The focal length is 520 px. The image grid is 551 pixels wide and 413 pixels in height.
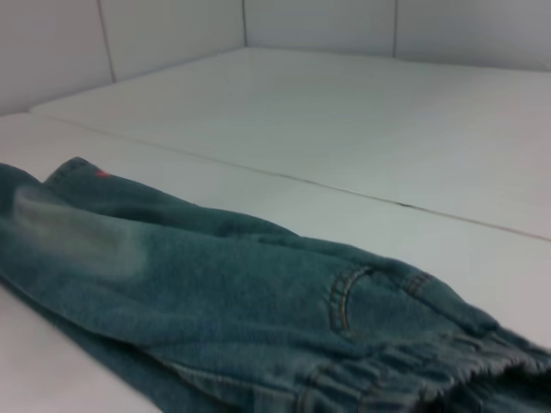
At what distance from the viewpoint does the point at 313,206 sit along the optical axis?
0.491 m

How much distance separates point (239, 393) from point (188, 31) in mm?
975

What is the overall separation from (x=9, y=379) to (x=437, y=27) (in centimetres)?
95.5

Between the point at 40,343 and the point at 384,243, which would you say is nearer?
the point at 40,343

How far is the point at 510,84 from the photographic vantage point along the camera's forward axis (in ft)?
2.780

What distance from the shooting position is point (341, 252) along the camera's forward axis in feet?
1.223

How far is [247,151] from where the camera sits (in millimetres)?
644

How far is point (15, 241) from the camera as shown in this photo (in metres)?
0.404

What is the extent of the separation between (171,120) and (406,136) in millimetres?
353

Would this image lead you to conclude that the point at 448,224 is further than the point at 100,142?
No

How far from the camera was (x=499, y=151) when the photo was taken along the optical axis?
59.1 centimetres

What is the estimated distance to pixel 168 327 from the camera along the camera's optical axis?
0.312 m

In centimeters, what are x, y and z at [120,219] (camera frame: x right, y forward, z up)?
(-12.8, 41.7, -1.0)

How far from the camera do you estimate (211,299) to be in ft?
1.136

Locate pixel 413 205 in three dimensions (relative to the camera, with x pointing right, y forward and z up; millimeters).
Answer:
(122, 482, 2)

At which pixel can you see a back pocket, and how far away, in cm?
(345, 302), 32.9 cm

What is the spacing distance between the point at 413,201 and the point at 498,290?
0.147 metres

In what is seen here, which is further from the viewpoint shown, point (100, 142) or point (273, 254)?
point (100, 142)
